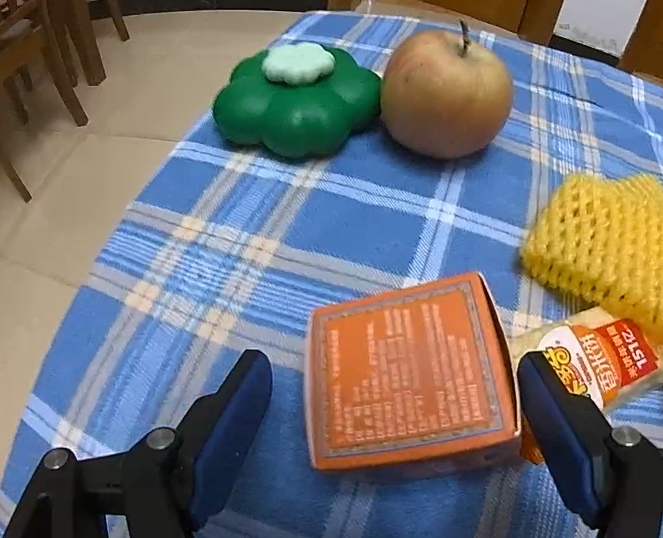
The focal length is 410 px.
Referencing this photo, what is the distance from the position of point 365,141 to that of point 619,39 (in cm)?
181.1

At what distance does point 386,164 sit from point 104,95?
1.503m

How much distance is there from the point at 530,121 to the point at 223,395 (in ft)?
0.778

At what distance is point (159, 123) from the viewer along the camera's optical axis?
113.6 centimetres

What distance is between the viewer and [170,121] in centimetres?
114.2

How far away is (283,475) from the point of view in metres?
0.119

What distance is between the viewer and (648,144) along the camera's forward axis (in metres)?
0.220

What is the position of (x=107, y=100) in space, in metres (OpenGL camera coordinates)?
(-0.849, 0.590, -1.230)

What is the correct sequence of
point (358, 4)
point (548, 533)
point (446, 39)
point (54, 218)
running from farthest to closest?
1. point (358, 4)
2. point (54, 218)
3. point (446, 39)
4. point (548, 533)

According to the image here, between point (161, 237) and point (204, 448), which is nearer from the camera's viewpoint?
point (204, 448)

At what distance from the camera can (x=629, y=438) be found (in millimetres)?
61

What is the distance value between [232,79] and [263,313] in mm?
141

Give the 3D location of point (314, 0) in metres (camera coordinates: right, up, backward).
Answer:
(-0.123, 1.176, -1.505)

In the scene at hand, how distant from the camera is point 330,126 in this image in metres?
0.189

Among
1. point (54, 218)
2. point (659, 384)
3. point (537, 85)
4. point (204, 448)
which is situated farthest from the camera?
point (54, 218)

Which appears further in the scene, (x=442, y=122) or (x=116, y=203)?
(x=116, y=203)

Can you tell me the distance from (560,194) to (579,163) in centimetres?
7.5

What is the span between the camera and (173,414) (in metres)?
0.129

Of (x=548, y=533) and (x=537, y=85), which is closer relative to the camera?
(x=548, y=533)

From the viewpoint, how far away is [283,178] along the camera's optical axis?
7.59 inches

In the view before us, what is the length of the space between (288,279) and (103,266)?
0.087 meters

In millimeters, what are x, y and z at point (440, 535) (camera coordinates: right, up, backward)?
(31, -86, -106)

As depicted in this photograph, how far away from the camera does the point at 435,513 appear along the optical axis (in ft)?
0.362
